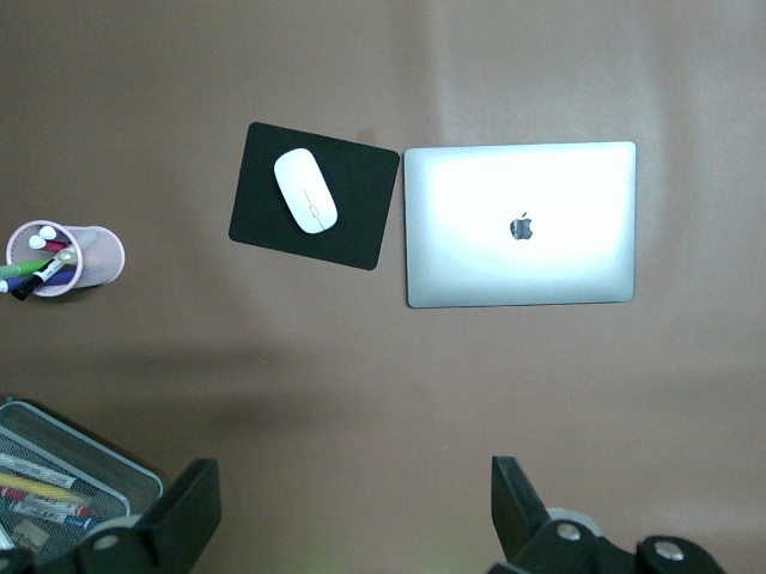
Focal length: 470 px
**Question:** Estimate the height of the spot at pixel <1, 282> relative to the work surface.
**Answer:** 12.7 cm.

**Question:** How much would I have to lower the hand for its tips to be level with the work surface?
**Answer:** 47.8 cm.

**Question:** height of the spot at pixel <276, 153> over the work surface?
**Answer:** 0.0 cm.

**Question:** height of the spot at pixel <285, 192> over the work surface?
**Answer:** 2.2 cm.

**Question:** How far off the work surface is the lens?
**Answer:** 63.5 cm.

